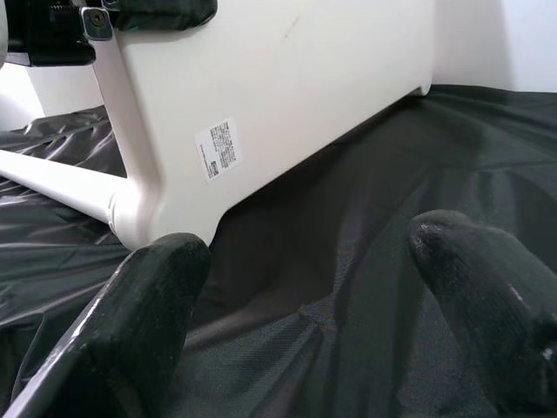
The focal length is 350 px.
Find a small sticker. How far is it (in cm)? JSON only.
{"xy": [218, 143], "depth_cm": 21.0}
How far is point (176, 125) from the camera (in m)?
0.185
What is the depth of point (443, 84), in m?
0.512
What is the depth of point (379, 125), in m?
0.392
